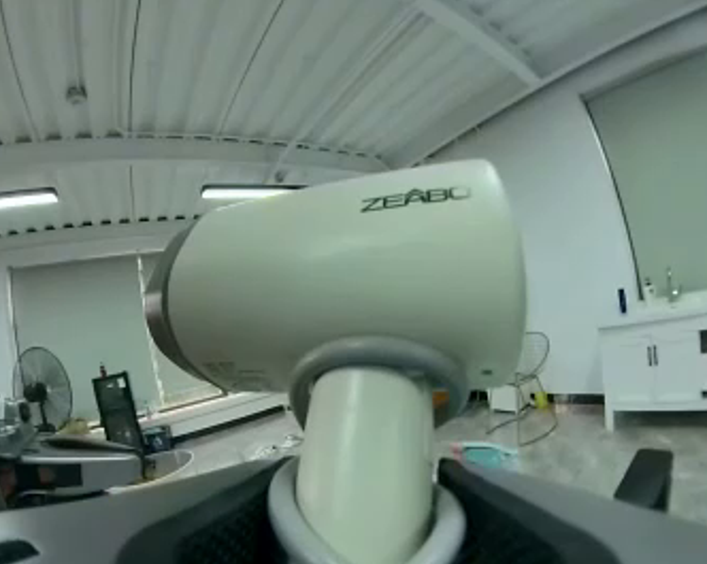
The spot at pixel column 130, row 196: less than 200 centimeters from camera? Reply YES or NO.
NO.
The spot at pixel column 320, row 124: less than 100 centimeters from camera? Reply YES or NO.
NO.
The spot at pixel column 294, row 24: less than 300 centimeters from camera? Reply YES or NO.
YES.
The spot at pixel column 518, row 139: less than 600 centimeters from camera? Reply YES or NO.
YES.
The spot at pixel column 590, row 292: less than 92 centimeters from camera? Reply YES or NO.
NO.
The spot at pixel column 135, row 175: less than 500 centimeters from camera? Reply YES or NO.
YES.
